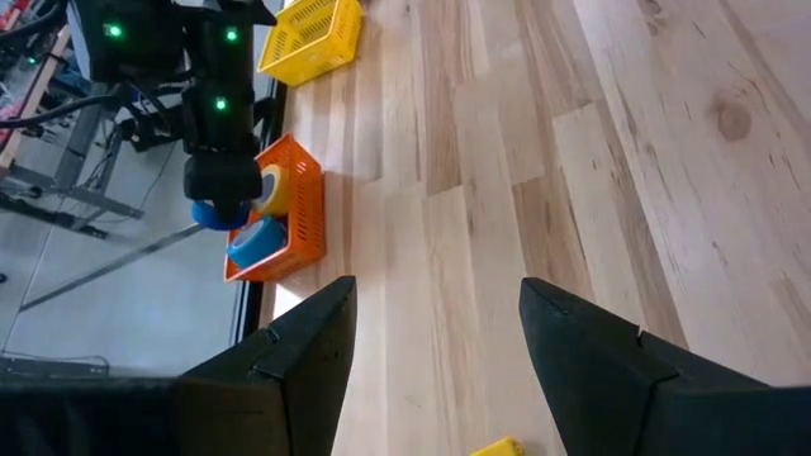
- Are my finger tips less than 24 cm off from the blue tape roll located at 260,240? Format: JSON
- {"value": false}
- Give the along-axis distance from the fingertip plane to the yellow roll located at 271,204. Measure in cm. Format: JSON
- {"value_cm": 33.5}
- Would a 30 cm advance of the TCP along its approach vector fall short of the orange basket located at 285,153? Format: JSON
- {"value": true}
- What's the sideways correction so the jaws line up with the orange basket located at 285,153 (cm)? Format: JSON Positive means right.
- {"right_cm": -15.2}
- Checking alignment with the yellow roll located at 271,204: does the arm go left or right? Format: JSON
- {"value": "left"}
